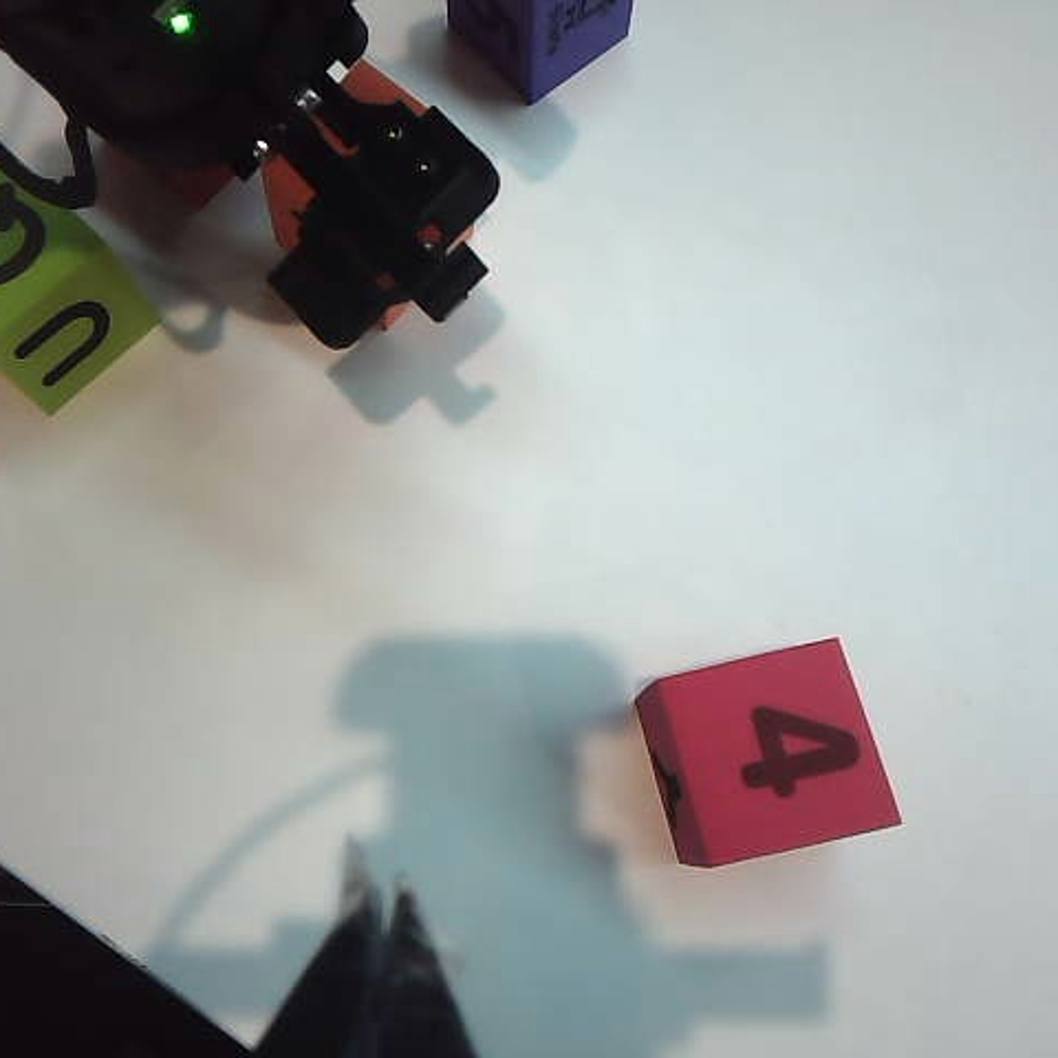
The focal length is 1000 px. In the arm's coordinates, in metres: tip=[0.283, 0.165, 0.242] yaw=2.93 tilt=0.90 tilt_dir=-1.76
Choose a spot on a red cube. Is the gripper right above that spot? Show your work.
Red cube: pixel (765, 765)
Spot straight below the gripper: (466, 896)
Offset right in the picture ≈ 0.080 m
Offset up in the picture ≈ 0.034 m
Picture right, in the arm's axes = (cos(yaw), sin(yaw)) = (cos(2.93), sin(2.93)) = (-0.978, 0.210)
Picture up, in the arm's axes = (-sin(yaw), cos(yaw)) = (-0.210, -0.978)
Move = offset right × picture right + offset up × picture up = 0.080 × (-0.978, 0.210) + 0.034 × (-0.210, -0.978) = (-0.085, -0.016) m
Target = tip + move = (0.283, 0.165) + (-0.085, -0.016) = (0.198, 0.149) m
Length of the move = √((-0.085)² + (-0.016)²) = 0.086 m
Lined up (within 0.02 m)? 0.086 ≥ 0.02, so no
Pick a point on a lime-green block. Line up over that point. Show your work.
Lime-green block: pixel (27, 281)
Spot straight below the gripper: (466, 896)
Offset right in the picture ≈ -0.138 m
Offset up in the picture ≈ 0.174 m
Picture right, in the arm's axes = (cos(yaw), sin(yaw)) = (cos(2.93), sin(2.93)) = (-0.978, 0.210)
Picture up, in the arm's axes = (-sin(yaw), cos(yaw)) = (-0.210, -0.978)
Move = offset right × picture right + offset up × picture up = -0.138 × (-0.978, 0.210) + 0.174 × (-0.210, -0.978) = (0.098, -0.199) m
Target = tip + move = (0.283, 0.165) + (0.098, -0.199) = (0.381, -0.034) m
Length of the move = √(0.098² + (-0.199)²) = 0.222 m
Lined up before the move (within 0.02 m)? 0.222 ≥ 0.02, so no
